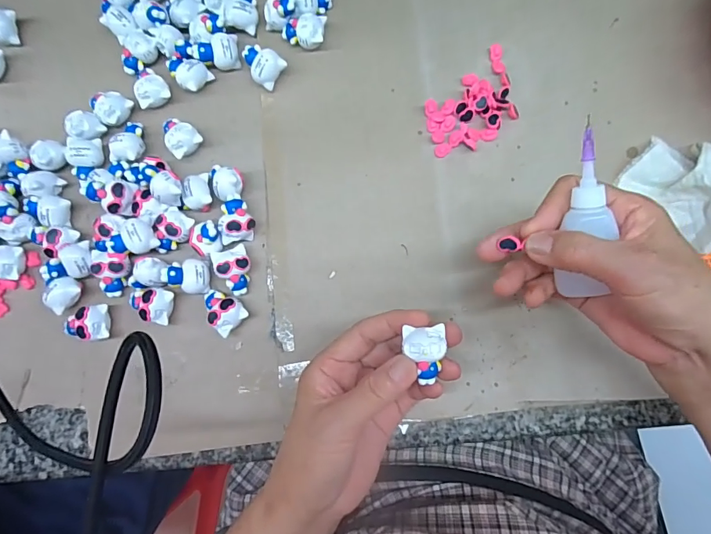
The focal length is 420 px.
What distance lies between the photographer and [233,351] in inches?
12.20

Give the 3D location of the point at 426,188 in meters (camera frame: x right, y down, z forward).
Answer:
(0.053, -0.059, 0.325)

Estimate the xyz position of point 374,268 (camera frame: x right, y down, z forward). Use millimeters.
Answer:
(14, 1, 318)

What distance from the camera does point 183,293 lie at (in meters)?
0.309

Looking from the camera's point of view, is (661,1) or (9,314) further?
(661,1)

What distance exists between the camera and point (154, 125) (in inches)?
13.36

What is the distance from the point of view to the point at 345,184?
329 millimetres

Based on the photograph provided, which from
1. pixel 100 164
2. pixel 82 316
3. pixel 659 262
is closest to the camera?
pixel 659 262

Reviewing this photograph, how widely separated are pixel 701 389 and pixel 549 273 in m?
0.097

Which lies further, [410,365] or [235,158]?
[235,158]

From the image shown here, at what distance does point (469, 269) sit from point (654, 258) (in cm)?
11.4

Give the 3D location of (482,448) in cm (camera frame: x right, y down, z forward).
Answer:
(10.4, 15.0, 34.9)

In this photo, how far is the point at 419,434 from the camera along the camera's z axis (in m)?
0.300

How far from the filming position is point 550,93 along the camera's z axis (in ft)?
1.118

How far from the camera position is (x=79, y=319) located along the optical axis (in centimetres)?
29.6

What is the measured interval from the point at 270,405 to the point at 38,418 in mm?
174

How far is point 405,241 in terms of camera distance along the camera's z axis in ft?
1.051

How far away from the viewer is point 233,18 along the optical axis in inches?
13.40

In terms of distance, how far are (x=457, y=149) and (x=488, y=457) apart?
0.247 meters

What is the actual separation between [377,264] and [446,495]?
18.1 cm

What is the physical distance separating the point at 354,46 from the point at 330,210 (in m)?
0.137

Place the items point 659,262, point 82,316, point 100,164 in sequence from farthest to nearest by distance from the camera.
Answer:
point 100,164 → point 82,316 → point 659,262

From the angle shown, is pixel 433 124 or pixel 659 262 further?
pixel 433 124
